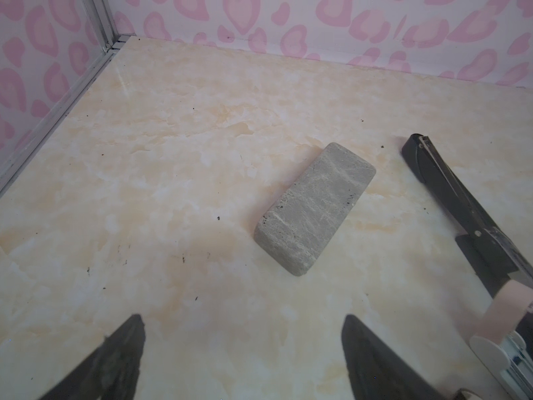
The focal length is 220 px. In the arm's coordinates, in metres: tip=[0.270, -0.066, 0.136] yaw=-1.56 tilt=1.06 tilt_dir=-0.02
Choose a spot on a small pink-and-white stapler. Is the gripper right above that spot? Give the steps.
Small pink-and-white stapler: pixel (497, 346)
Going straight down, the gripper lands at: (228, 346)
Offset right in the picture ≈ 0.225 m
Offset up in the picture ≈ -0.001 m
Picture right, in the arm's axes = (cos(yaw), sin(yaw)) = (cos(-1.56), sin(-1.56)) = (0.011, -1.000)
Picture up, in the arm's axes = (-sin(yaw), cos(yaw)) = (1.000, 0.011)
Move = offset right * picture right + offset up * picture up = 0.225 * (0.011, -1.000) + (-0.001) * (1.000, 0.011) = (0.001, -0.225) m
Target = tip + move = (0.270, -0.066) + (0.001, -0.225) = (0.271, -0.291) m
Distance to move = sqrt(0.001^2 + (-0.225)^2) = 0.225 m
Lined up (within 0.02 m)? 0.225 >= 0.02, so no
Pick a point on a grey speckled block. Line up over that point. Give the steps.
Grey speckled block: pixel (314, 208)
Going straight down, the gripper lands at: (228, 346)
Offset right in the picture ≈ 0.087 m
Offset up in the picture ≈ 0.115 m
Picture right, in the arm's axes = (cos(yaw), sin(yaw)) = (cos(-1.56), sin(-1.56)) = (0.011, -1.000)
Picture up, in the arm's axes = (-sin(yaw), cos(yaw)) = (1.000, 0.011)
Move = offset right * picture right + offset up * picture up = 0.087 * (0.011, -1.000) + 0.115 * (1.000, 0.011) = (0.116, -0.086) m
Target = tip + move = (0.270, -0.066) + (0.116, -0.086) = (0.386, -0.152) m
Distance to move = sqrt(0.116^2 + (-0.086)^2) = 0.144 m
Lined up before the move (within 0.02 m)? 0.144 >= 0.02, so no
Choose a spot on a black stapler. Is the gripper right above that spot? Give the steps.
Black stapler: pixel (448, 194)
Going straight down, the gripper lands at: (228, 346)
Offset right in the picture ≈ 0.266 m
Offset up in the picture ≈ 0.147 m
Picture right, in the arm's axes = (cos(yaw), sin(yaw)) = (cos(-1.56), sin(-1.56)) = (0.011, -1.000)
Picture up, in the arm's axes = (-sin(yaw), cos(yaw)) = (1.000, 0.011)
Move = offset right * picture right + offset up * picture up = 0.266 * (0.011, -1.000) + 0.147 * (1.000, 0.011) = (0.150, -0.264) m
Target = tip + move = (0.270, -0.066) + (0.150, -0.264) = (0.420, -0.330) m
Distance to move = sqrt(0.150^2 + (-0.264)^2) = 0.304 m
Lined up (within 0.02 m)? 0.304 >= 0.02, so no
